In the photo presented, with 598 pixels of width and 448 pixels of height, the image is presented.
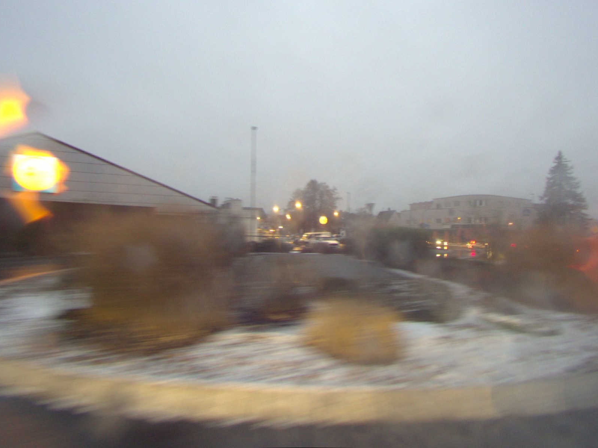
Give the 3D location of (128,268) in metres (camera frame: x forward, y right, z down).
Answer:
(4.42, -2.02, 0.51)

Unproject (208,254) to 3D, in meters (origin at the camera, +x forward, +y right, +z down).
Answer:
(4.37, -1.07, 0.35)

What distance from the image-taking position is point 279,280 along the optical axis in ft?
16.2

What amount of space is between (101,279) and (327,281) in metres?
3.06

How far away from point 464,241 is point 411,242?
4481 mm

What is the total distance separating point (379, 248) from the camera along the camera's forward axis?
9847 millimetres

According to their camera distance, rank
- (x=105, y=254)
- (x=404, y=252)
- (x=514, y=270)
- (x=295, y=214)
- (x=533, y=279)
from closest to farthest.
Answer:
(x=105, y=254)
(x=533, y=279)
(x=514, y=270)
(x=404, y=252)
(x=295, y=214)

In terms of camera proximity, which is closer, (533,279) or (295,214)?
(533,279)

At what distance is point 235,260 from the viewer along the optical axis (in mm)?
5267

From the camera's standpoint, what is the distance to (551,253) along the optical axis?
6.56 metres

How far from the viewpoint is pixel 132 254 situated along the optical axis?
4338mm

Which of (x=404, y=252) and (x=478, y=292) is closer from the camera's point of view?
(x=478, y=292)

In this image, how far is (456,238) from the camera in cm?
1265

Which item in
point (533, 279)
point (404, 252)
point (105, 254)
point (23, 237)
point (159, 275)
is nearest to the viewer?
point (159, 275)

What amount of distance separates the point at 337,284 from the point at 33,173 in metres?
28.0

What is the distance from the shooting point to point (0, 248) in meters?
17.2

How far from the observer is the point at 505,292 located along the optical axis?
5300mm

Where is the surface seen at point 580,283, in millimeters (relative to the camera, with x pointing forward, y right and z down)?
(6229, 4872, 983)

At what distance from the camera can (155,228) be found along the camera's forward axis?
14.1ft

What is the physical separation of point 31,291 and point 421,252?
859cm

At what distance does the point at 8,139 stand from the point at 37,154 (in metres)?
1.90

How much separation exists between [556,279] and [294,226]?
54.2 meters

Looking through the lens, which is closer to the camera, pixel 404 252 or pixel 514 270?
pixel 514 270
